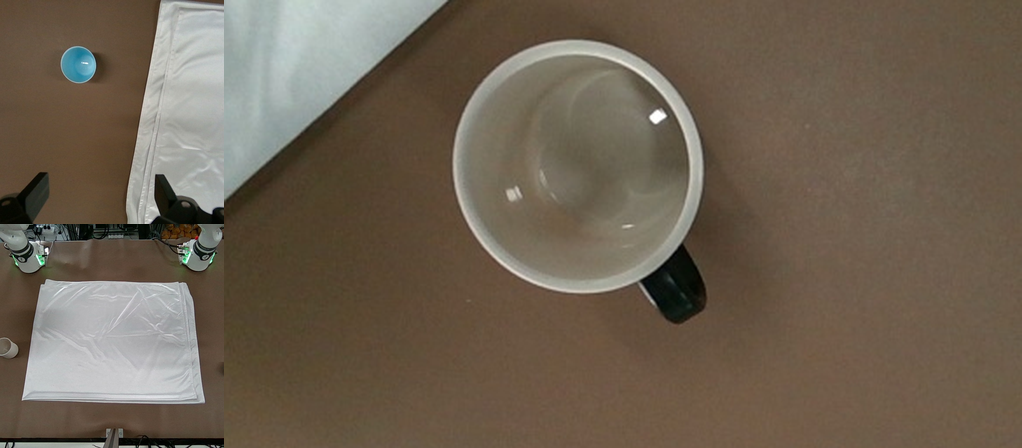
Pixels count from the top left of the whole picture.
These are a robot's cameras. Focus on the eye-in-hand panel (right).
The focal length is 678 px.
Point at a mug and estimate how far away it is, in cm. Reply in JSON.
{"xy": [581, 164], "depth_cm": 33.9}
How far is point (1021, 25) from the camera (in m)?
0.309
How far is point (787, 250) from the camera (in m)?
0.335
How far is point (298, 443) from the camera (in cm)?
37.7
